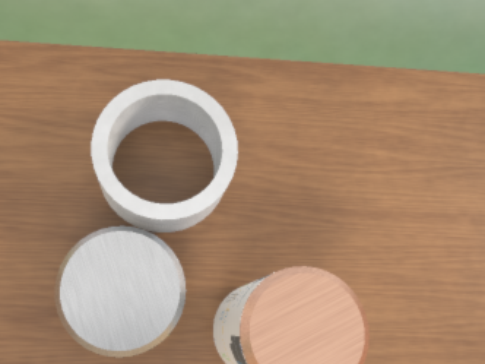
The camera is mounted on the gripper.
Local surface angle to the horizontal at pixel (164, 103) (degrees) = 90
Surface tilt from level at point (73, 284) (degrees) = 0
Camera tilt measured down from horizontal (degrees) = 72
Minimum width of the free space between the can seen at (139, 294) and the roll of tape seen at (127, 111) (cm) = 0.5
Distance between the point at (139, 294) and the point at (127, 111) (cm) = 12.4
